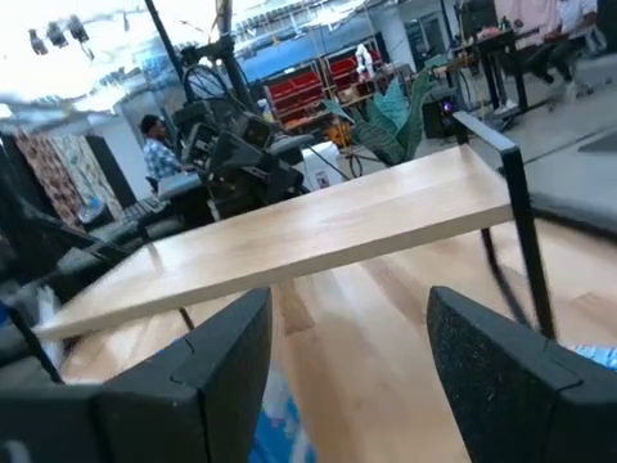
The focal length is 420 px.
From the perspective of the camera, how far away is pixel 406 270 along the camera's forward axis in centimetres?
52.0

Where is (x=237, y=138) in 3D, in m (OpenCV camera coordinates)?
(-0.102, -0.133, 0.595)

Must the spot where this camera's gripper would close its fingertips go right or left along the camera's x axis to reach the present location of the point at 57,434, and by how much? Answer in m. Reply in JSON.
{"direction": "left", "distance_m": 0.032}

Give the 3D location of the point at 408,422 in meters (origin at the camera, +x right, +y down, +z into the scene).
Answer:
(0.072, 0.138, 0.299)

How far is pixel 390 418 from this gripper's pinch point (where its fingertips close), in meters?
0.24

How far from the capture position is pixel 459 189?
31.7 centimetres

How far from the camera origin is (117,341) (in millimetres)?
691

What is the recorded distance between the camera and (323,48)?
3.80m

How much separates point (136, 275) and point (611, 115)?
4107mm

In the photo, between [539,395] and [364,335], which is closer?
[539,395]

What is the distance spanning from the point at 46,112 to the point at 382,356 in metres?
4.25

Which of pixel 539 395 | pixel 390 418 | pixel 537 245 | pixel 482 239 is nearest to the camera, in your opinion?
pixel 539 395

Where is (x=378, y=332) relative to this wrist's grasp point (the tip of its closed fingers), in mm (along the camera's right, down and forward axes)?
(60, 83, 310)

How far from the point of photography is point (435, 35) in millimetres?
3853

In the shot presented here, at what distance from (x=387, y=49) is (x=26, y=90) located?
324.4cm

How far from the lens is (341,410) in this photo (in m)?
0.33

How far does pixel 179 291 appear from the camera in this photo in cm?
33.1

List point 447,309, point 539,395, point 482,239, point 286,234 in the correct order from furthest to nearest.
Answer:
1. point 482,239
2. point 286,234
3. point 447,309
4. point 539,395

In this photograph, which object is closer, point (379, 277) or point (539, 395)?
point (539, 395)

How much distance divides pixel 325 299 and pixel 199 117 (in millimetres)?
314

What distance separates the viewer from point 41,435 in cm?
3.5

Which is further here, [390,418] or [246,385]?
[390,418]

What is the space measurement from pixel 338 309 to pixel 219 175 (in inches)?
10.97

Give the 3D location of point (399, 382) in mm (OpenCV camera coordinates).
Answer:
(74, 124, 339)

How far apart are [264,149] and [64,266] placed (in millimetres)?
407

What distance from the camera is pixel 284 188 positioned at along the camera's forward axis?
620 mm

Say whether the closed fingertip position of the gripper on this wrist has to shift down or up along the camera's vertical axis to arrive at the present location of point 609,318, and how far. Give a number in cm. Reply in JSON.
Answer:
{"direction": "down", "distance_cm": 5.0}
